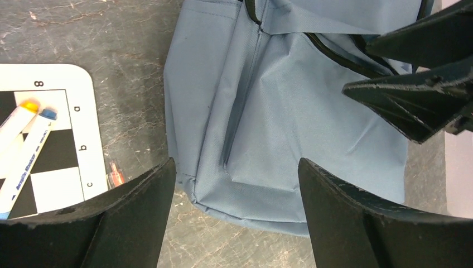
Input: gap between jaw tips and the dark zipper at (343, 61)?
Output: 7.4 in
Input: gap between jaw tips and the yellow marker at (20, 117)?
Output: 7.7 in
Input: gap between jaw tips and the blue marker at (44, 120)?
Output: 7.3 in
